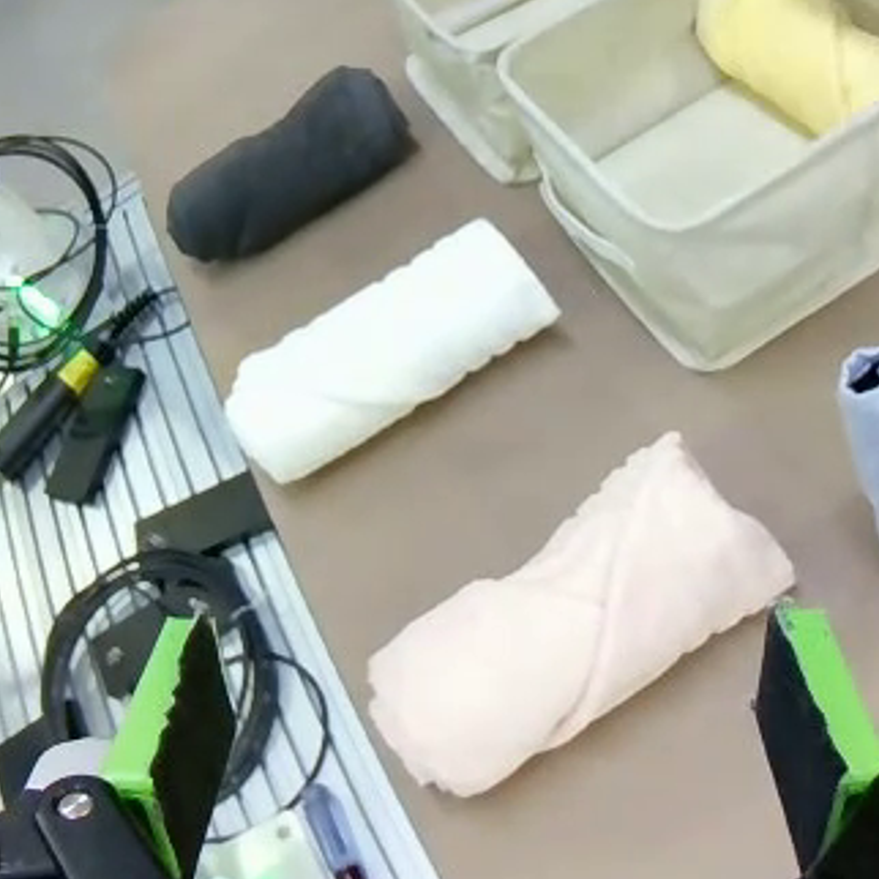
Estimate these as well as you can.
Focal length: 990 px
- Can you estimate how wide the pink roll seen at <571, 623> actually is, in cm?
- 8.7 cm
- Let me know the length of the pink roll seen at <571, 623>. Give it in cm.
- 21.2 cm
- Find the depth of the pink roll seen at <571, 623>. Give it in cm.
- 46.9 cm
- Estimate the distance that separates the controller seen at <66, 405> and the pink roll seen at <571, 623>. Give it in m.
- 0.692 m
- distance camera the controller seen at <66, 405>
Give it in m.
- 0.957 m
